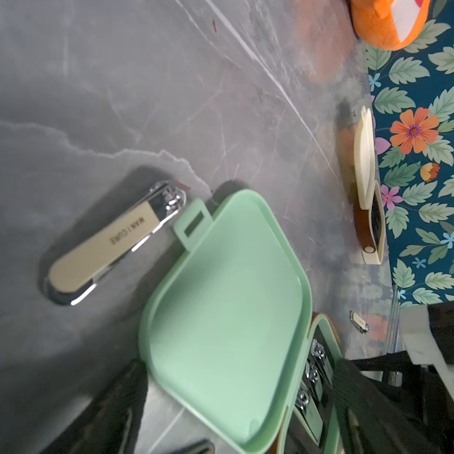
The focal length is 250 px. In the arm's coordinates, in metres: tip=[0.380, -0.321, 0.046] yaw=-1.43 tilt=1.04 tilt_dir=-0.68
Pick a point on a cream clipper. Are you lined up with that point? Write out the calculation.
Cream clipper: pixel (117, 240)
Where the gripper would land, going straight down: (192, 356)
Gap right in the picture ≈ -0.038 m
Gap up in the picture ≈ 0.046 m
Picture right, in the arm's axes = (cos(yaw), sin(yaw)) = (cos(-1.43), sin(-1.43)) = (0.140, -0.990)
Picture up, in the arm's axes = (-sin(yaw), cos(yaw)) = (0.990, 0.140)
Move = gap right × picture right + gap up × picture up = -0.038 × (0.140, -0.990) + 0.046 × (0.990, 0.140) = (0.040, 0.044) m
New position = tip + move = (0.380, -0.321) + (0.040, 0.044) = (0.420, -0.277) m
Length of the move = √(0.040² + 0.044²) = 0.059 m
Lined up (within 0.02 m)? 0.059 ≥ 0.02, so no
